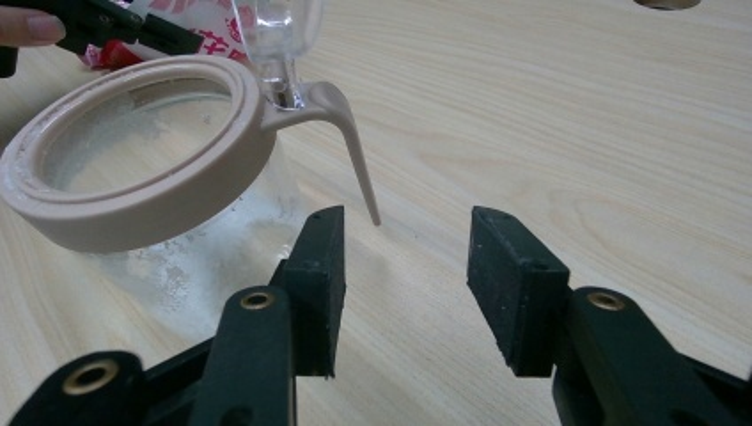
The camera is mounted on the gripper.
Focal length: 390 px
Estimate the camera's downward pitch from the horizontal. 50 deg.
